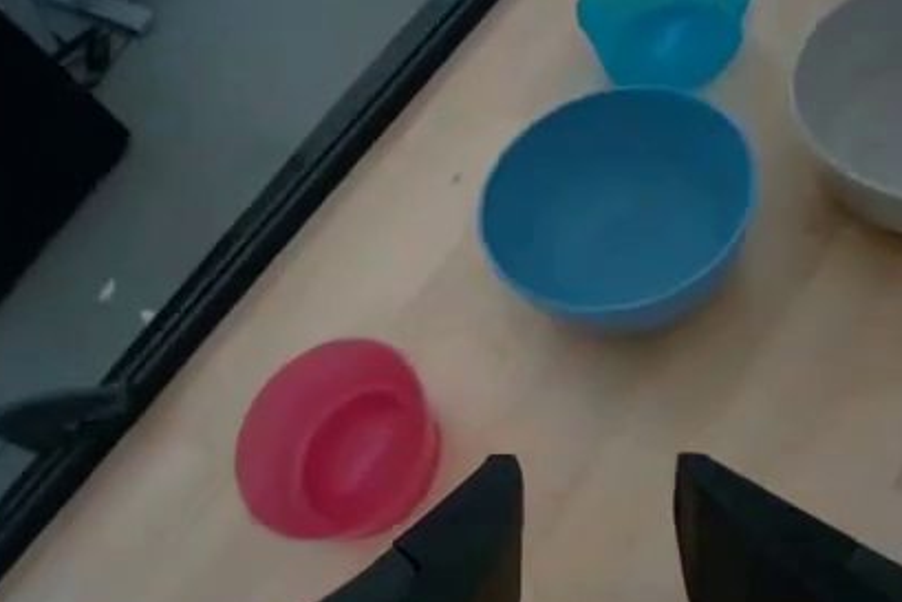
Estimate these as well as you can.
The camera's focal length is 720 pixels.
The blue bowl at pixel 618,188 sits 13.3 in from the gripper's fingertips.
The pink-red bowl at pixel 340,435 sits 13.9 in from the gripper's fingertips.
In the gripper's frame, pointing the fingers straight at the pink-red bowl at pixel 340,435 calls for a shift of 5.2 in to the left and 5.3 in down.
